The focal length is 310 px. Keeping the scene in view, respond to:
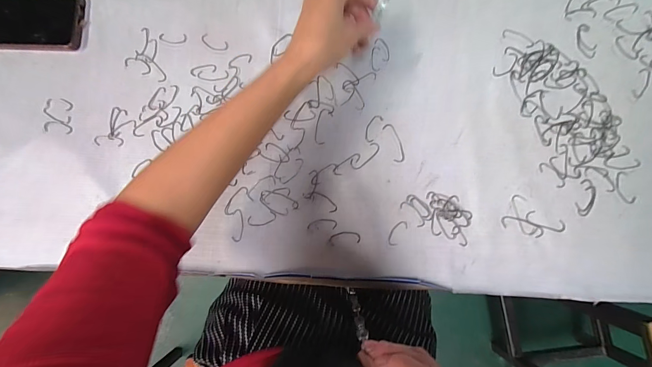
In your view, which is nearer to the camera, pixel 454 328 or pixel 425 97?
pixel 425 97

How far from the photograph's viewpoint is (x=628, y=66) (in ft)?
1.292

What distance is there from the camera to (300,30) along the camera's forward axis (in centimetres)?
29.2

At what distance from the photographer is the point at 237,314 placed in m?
0.447

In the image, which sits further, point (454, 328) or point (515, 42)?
point (454, 328)

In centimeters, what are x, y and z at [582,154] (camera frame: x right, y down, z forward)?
(30.9, -3.5, 38.1)

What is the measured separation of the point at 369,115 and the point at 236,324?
1.124 feet

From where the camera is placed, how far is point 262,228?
0.381 metres

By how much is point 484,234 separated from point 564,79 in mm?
218

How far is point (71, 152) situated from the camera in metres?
0.399

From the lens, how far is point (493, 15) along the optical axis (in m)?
0.406

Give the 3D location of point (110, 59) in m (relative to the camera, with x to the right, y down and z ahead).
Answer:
(-0.295, -0.169, 0.415)

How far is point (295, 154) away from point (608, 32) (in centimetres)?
42.1

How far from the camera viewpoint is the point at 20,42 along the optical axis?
0.426 meters

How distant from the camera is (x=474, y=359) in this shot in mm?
1130

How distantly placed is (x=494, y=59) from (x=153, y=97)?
446 mm

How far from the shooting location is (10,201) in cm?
39.8

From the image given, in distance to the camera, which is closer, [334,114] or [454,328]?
[334,114]

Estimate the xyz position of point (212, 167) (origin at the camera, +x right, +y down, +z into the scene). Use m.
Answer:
(-0.099, -0.014, 0.267)

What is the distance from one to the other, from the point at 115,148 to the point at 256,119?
0.252 m

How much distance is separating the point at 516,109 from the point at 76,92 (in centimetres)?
57.7
